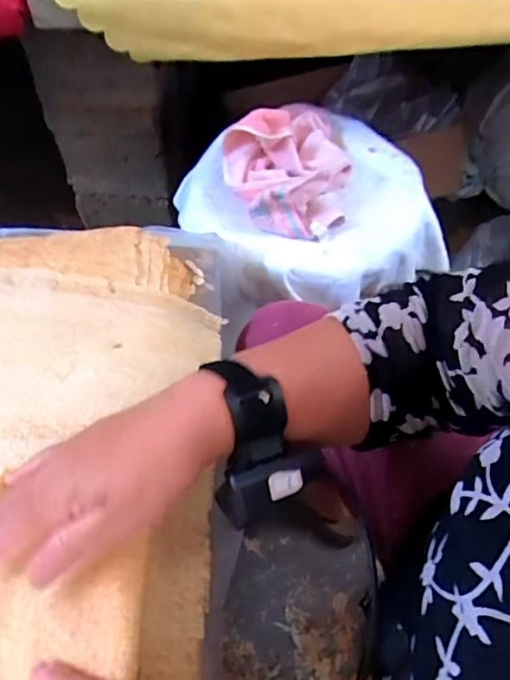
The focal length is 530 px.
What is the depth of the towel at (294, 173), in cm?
67.8
